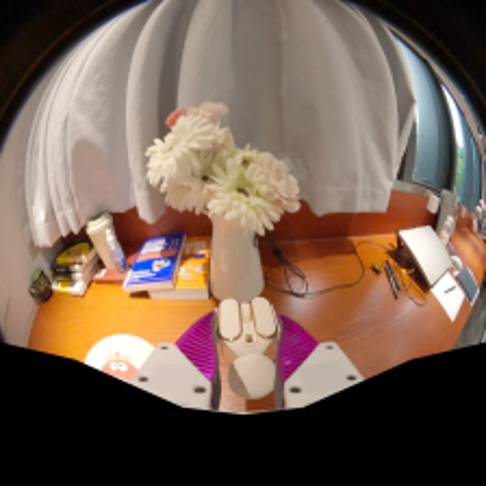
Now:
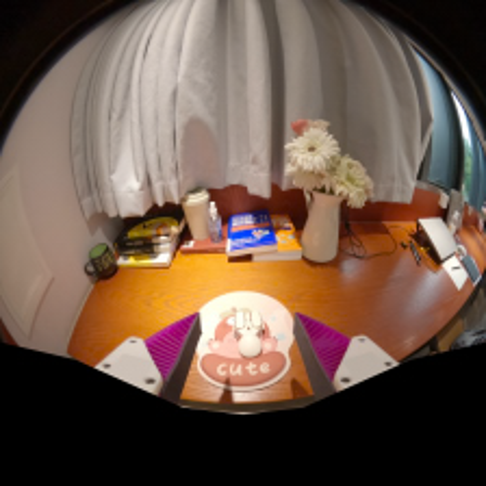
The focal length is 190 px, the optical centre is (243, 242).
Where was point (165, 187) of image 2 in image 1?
[65, 217]
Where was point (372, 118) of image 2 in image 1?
[311, 90]
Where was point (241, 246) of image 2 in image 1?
[138, 280]
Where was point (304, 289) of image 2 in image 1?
hidden
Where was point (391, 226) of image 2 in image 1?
[360, 243]
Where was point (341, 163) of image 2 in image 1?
[229, 161]
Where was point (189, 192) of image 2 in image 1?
[91, 218]
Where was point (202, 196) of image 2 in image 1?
[100, 223]
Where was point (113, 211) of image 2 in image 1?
[35, 241]
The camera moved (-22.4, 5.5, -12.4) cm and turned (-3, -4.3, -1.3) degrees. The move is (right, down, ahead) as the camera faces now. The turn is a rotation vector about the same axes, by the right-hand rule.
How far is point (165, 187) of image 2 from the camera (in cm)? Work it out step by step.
In image 1: (65, 217)
Lens distortion: too large to triangulate
Depth by eye ≈ 46.4 cm
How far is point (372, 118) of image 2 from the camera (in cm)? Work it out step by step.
In image 1: (311, 90)
Lens distortion: too large to triangulate
Depth by eye ≈ 36.9 cm
